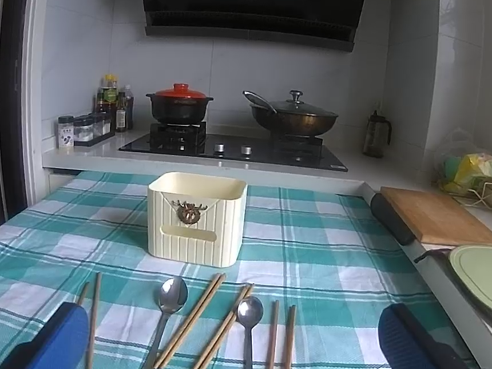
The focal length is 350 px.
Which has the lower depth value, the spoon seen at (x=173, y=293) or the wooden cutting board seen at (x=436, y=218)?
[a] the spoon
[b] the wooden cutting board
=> a
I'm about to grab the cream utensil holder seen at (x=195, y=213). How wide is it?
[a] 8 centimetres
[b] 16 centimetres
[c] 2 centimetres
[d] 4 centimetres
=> b
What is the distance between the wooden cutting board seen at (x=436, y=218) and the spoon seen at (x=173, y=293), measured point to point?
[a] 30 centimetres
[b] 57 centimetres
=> b
